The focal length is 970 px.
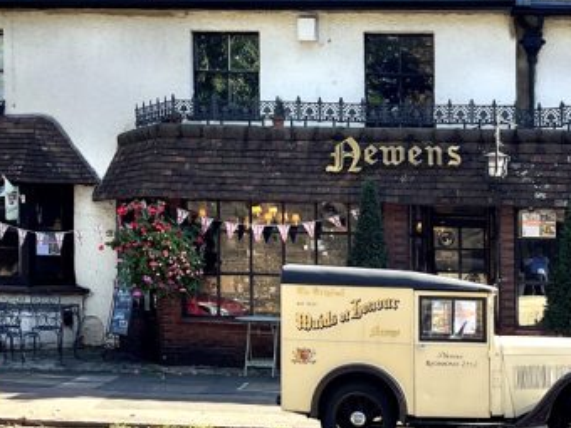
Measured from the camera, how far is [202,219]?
14.5 metres

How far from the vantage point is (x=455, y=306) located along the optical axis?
9.18 meters

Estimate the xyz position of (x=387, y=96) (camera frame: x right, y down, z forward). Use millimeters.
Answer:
(1627, -1884, 15420)

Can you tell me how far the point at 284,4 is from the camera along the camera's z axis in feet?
49.7

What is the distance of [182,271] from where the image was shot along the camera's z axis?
14104 mm

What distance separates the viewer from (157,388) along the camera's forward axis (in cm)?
1282

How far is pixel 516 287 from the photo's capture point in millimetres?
14166

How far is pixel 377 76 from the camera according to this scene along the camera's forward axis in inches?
608

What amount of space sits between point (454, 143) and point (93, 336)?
6643 millimetres

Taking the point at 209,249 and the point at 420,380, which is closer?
the point at 420,380

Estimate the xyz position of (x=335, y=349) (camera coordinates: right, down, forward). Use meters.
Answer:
(0.47, 1.30, 9.28)

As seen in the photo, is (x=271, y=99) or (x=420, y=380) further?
(x=271, y=99)

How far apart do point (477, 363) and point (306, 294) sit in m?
1.75

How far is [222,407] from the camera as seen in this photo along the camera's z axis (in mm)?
11673

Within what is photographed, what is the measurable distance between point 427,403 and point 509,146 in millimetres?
5959

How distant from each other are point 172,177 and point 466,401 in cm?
663

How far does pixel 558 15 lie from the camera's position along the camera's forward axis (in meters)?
15.0

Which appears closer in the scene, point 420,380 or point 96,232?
point 420,380

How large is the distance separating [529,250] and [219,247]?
4689 mm

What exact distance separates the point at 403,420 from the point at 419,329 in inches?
33.7

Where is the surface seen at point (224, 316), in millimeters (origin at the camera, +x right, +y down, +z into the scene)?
(-913, 1536, 14740)
